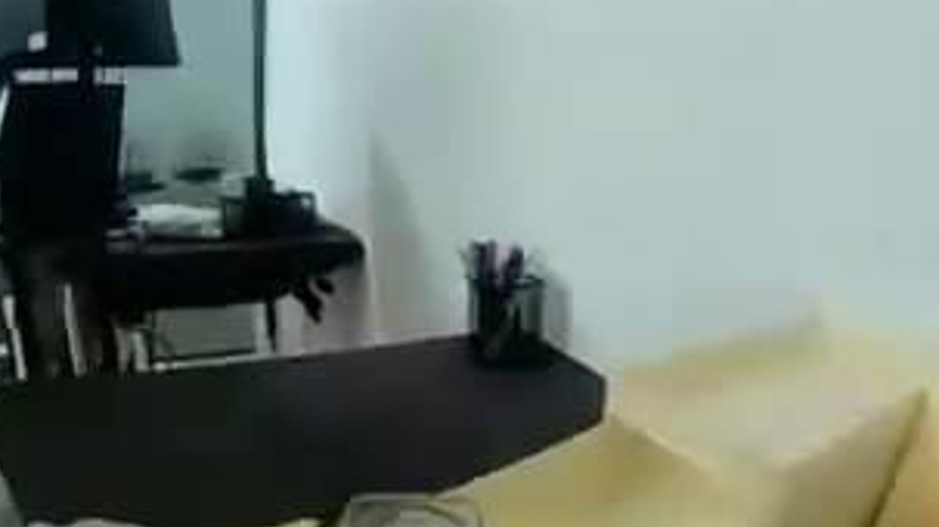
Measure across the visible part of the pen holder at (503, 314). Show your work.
Real span ≈ 9.0 cm
Edge pixels: (468, 323), (542, 320)
Apparent span = √((542 - 468)² + (323 - 320)²) = 74 px
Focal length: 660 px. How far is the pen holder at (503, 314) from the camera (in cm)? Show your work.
Depth = focal length · real span / apparent span = 660 · 9.0 / 74 = 80.3 cm
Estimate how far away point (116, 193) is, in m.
1.21
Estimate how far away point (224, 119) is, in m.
2.60
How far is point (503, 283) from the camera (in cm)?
76.6
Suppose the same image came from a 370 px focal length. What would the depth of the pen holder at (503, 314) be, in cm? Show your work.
Depth = focal length · real span / apparent span = 370 · 9.0 / 74 = 45.0 cm
